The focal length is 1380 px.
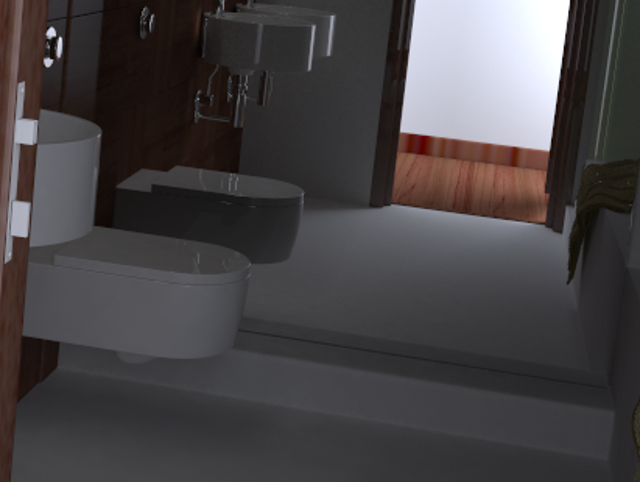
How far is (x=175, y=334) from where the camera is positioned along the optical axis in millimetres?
3169

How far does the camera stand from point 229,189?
372 cm

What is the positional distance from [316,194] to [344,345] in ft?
1.37

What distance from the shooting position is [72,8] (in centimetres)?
337

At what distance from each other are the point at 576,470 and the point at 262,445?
77 cm

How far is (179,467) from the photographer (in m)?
3.19

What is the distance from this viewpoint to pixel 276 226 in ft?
12.2

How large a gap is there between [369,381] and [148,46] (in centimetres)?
105

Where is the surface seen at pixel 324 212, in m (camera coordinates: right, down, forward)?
(0.01, -0.08, 3.70)

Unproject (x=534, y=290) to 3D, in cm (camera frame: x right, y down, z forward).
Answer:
(55, 13, 367)

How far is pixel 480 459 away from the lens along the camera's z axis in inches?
137

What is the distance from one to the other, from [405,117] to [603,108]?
50 centimetres

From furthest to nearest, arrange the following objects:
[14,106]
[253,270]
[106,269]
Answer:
[253,270] > [106,269] > [14,106]

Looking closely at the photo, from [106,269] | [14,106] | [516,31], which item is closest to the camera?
[14,106]

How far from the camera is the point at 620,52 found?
11.5 feet

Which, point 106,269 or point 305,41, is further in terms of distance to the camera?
point 305,41

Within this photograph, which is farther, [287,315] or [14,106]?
[287,315]

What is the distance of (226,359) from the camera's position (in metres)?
3.65

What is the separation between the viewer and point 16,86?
99cm

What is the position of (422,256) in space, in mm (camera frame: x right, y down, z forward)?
(268, 38, 3691)

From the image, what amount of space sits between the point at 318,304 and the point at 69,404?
0.72 meters

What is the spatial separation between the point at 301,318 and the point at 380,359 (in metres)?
0.24
